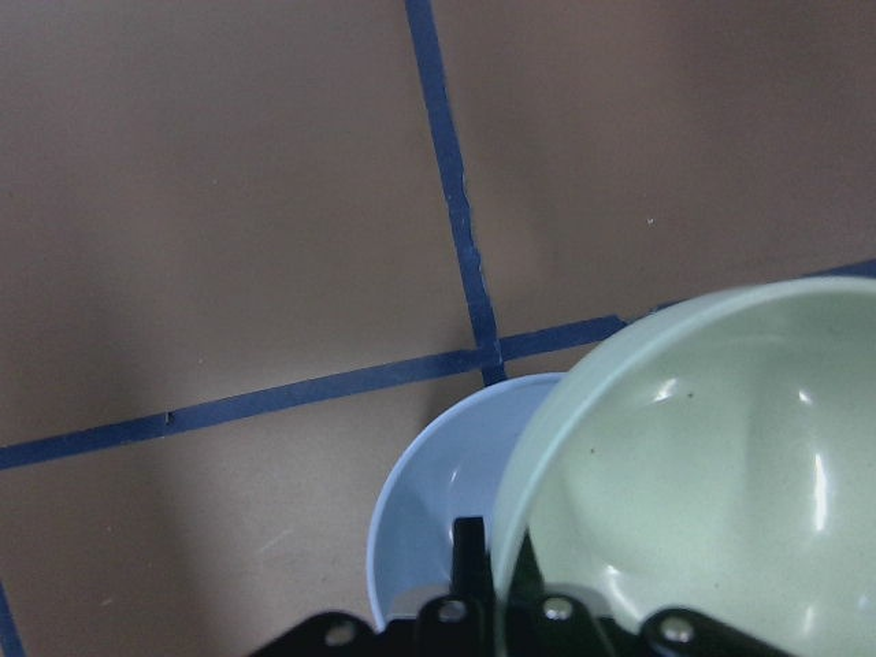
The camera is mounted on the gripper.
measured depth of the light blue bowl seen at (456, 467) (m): 0.26
